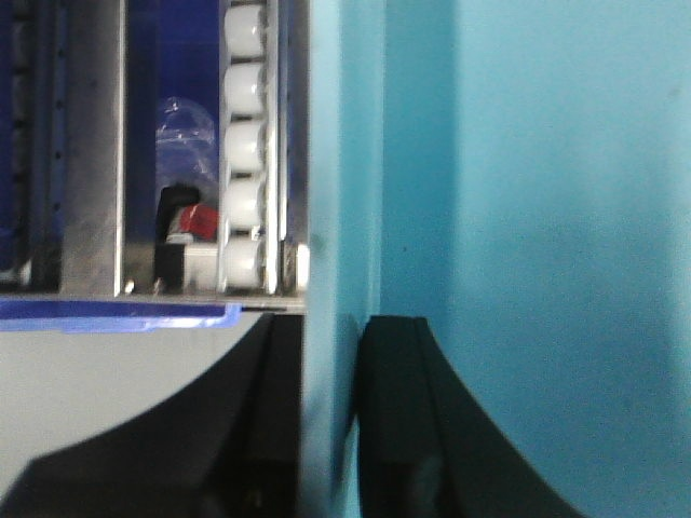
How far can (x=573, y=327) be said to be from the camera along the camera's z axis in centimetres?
17.0

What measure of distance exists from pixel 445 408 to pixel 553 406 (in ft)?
0.367

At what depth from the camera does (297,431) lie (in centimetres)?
8.0

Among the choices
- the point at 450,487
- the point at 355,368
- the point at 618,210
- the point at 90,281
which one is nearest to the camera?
the point at 450,487

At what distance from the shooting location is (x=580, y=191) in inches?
6.54

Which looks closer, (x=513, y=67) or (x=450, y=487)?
(x=450, y=487)

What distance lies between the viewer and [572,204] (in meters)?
0.166

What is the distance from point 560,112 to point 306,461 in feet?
0.454

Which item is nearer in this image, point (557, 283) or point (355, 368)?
point (355, 368)

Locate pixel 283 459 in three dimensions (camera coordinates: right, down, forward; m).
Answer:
(-0.007, 0.032, 0.076)

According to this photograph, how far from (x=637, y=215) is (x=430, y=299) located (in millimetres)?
70

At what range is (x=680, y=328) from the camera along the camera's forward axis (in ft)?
0.553

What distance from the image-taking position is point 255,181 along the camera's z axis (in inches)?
12.63

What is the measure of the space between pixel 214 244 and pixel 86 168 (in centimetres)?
8.1

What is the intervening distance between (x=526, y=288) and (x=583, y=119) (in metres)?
0.056

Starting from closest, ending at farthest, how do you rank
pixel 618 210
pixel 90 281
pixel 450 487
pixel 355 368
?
pixel 450 487 < pixel 355 368 < pixel 618 210 < pixel 90 281

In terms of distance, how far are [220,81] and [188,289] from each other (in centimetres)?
13.0

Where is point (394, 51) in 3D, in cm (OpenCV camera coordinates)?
(2.3, -6.8, 19.6)

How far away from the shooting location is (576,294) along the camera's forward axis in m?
0.168

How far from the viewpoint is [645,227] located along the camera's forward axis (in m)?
0.166

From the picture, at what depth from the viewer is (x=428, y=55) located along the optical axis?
0.192 meters

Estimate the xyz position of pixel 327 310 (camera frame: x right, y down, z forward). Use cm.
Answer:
(-0.1, 1.3, 9.0)

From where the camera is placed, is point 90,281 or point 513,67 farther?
point 90,281
